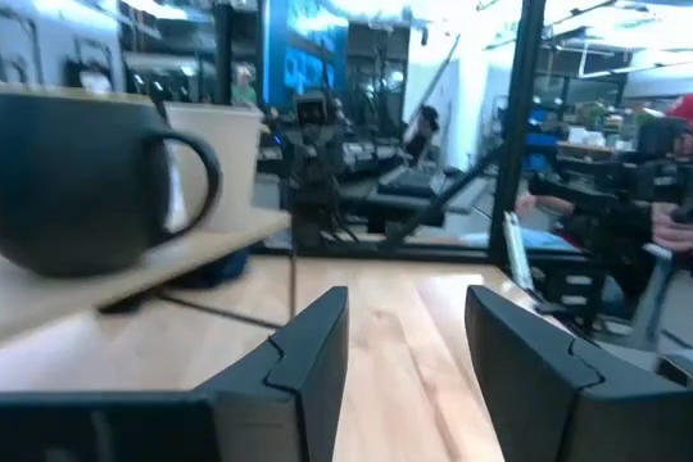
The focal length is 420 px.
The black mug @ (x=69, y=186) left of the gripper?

Yes.

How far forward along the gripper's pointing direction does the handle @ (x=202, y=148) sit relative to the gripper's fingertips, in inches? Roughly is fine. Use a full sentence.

In the gripper's forward direction, the gap from the tips to the handle @ (x=202, y=148) measures 7 in.

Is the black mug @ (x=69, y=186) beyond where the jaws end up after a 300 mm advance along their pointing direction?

No.

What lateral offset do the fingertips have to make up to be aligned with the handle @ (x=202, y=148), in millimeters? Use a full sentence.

The sideways correction needed to align the end effector with the handle @ (x=202, y=148) is 116 mm left.

